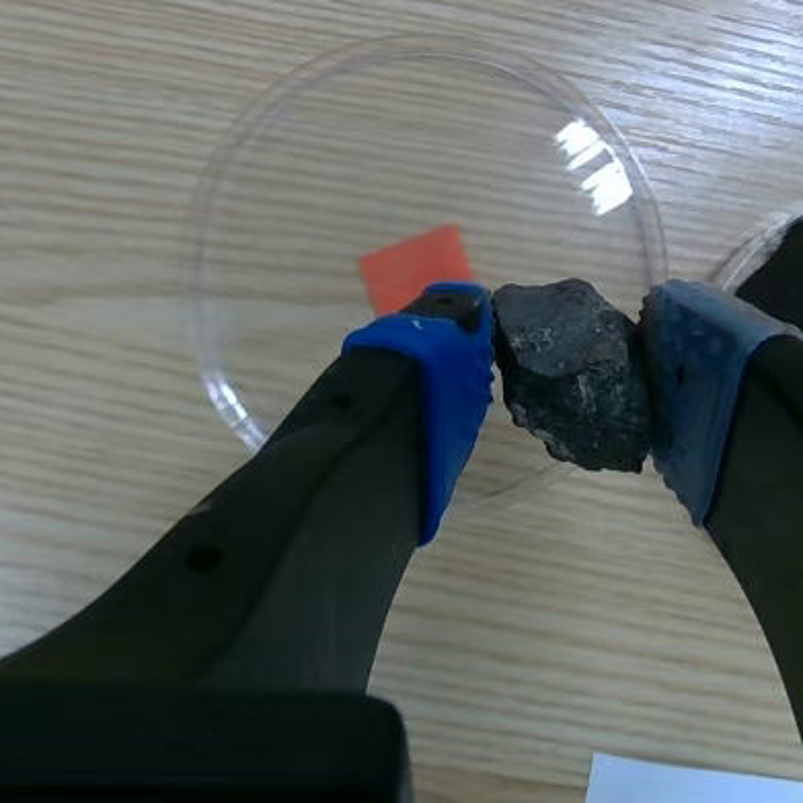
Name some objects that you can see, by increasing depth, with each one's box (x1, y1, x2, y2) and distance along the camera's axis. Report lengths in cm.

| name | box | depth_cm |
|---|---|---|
| red square | [359, 224, 472, 316] | 16.7 |
| clear plastic petri dish | [191, 37, 665, 505] | 16.7 |

